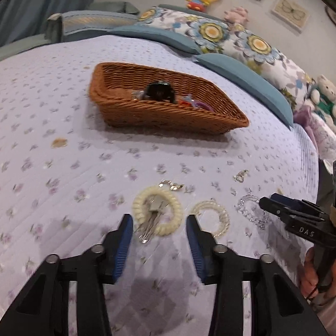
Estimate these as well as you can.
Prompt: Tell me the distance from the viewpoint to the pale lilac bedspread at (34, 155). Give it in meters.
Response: It's 0.147 m away.

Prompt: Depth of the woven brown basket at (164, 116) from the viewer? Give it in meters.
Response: The woven brown basket at (164, 116) sits about 0.225 m away.

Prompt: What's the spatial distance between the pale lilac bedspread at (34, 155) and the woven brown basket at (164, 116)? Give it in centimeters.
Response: approx 18.7 cm

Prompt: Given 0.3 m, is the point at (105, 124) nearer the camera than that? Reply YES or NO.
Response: YES

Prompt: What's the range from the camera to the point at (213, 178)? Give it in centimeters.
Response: About 23.3 cm from the camera.

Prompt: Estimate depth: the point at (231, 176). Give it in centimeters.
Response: The camera is 25.0 cm from the point at (231, 176).

